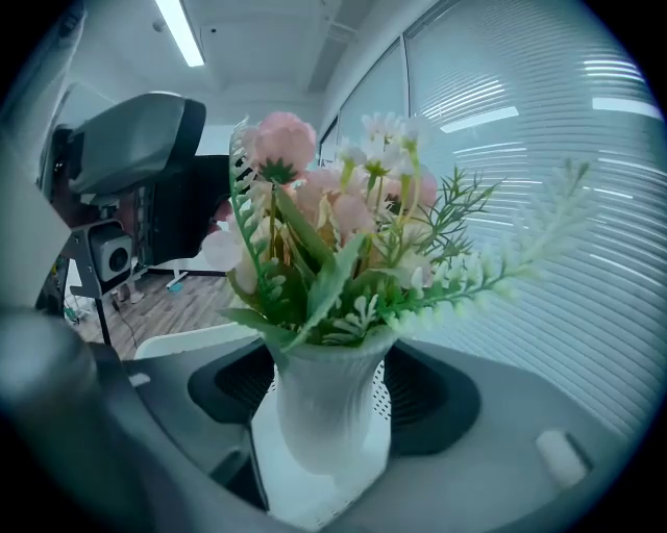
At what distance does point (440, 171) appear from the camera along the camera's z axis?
19.29 inches

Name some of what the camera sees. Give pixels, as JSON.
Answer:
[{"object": "white ribbed vase", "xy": [327, 407]}]

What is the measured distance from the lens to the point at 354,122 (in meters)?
1.10

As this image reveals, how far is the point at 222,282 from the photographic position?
7.755ft

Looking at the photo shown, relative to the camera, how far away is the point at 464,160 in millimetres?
391

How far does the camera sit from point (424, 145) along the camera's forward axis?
0.53m
